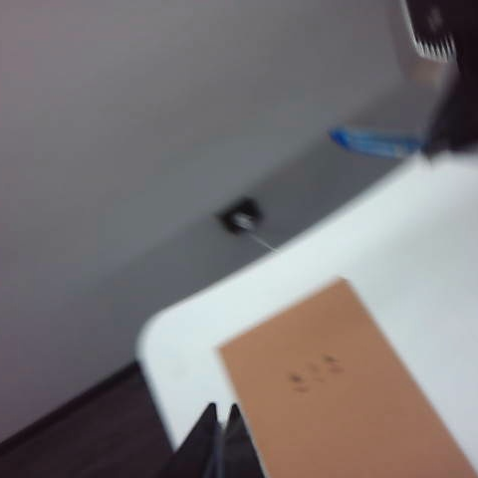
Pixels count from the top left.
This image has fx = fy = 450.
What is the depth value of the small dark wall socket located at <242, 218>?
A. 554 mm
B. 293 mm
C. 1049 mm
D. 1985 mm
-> C
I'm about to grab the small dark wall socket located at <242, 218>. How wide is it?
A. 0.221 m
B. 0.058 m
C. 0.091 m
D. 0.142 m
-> C
